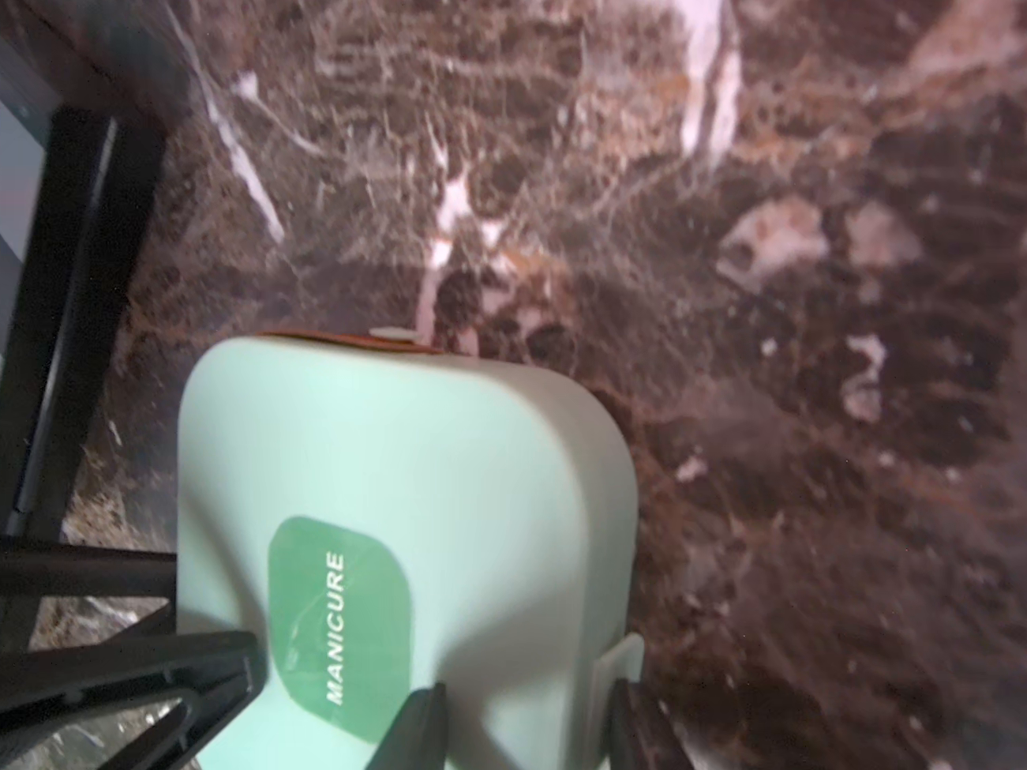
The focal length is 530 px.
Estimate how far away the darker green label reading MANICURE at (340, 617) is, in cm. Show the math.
True size ≈ 3.9 cm
Opposite edges: (340, 527), (340, 728)
Apparent size = 728 − 527 = 201 px
Depth = focal length × true size / apparent size = 530 × 3.9 / 201 = 10.3 cm
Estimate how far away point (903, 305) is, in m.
0.083
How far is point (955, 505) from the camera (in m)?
0.082
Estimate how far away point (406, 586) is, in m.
0.095
